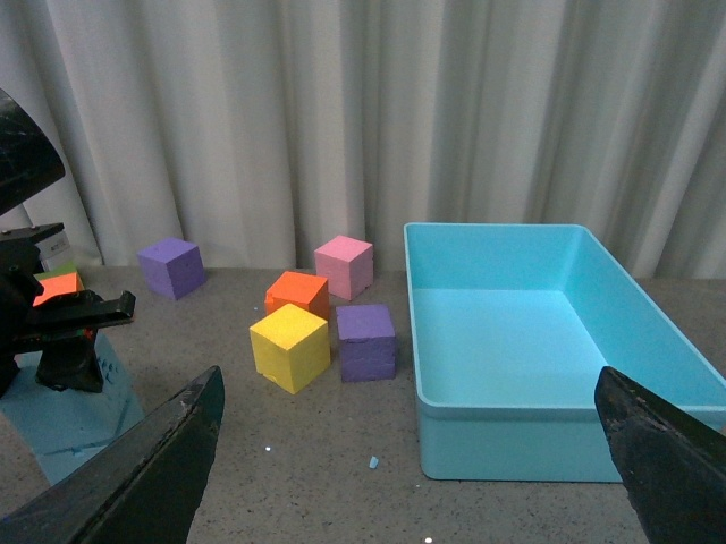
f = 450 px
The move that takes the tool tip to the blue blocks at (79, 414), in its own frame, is 8.5 inches left, 7.1 inches down and 6.1 inches forward.
